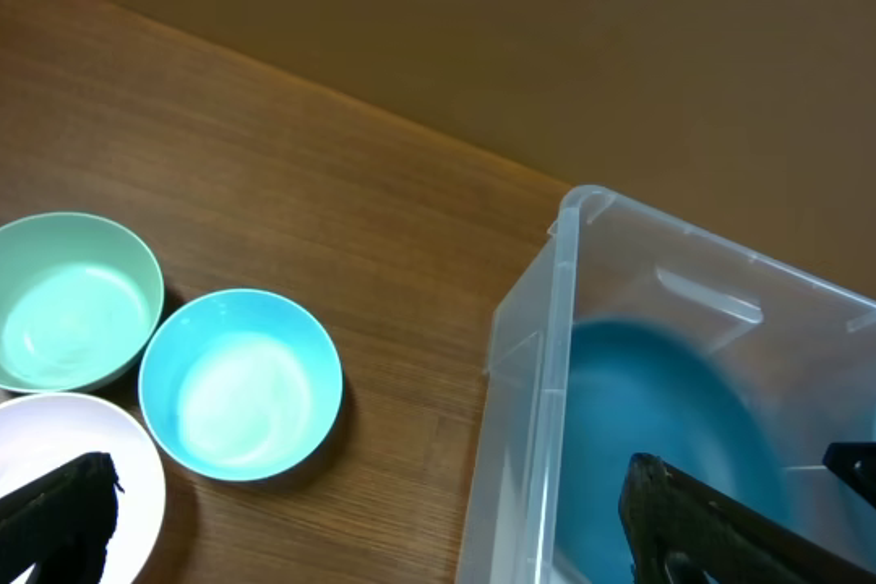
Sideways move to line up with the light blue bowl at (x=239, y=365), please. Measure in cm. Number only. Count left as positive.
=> +9.3
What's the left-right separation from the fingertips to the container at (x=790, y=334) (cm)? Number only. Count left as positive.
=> -31.5
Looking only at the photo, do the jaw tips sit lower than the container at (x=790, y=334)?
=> yes
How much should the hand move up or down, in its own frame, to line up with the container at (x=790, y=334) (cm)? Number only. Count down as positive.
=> +12.8
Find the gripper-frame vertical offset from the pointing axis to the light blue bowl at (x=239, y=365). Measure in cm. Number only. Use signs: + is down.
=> +13.3
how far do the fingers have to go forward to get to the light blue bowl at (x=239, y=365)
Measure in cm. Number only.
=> 23.5
